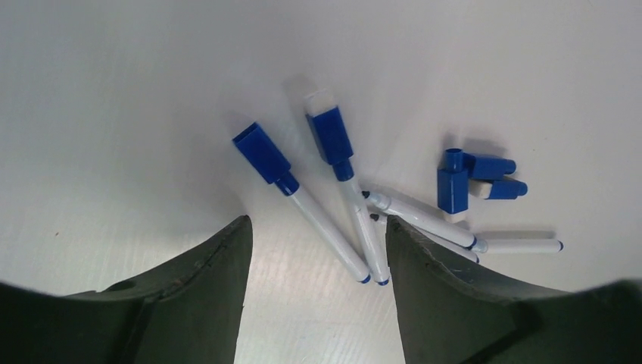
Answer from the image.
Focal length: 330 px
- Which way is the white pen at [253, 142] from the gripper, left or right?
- Left, no doubt.
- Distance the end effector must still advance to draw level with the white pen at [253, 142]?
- 0.7 inches or so.
